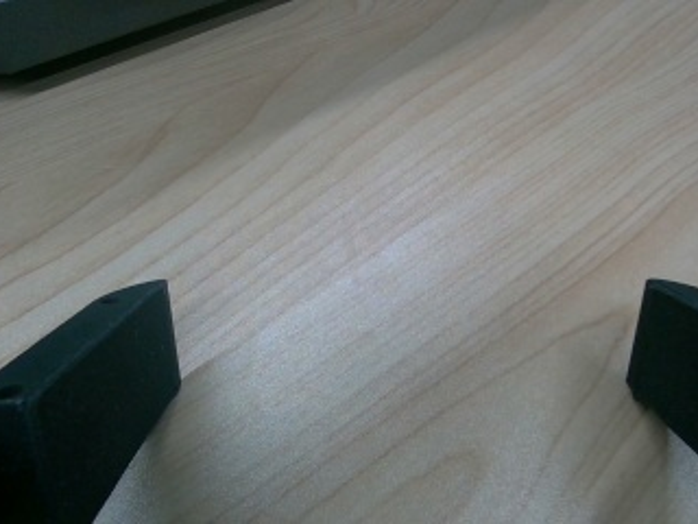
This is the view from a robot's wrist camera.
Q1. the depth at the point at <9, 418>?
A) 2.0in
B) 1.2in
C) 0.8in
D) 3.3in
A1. A)

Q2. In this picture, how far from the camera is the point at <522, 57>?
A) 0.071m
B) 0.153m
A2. B)

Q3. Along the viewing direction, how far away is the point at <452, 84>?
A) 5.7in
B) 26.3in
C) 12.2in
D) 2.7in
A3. A)

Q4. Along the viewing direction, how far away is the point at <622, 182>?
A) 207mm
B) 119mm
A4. B)

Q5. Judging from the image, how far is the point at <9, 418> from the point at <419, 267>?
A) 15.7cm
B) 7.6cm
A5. B)

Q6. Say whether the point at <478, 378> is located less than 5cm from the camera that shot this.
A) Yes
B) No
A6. B)

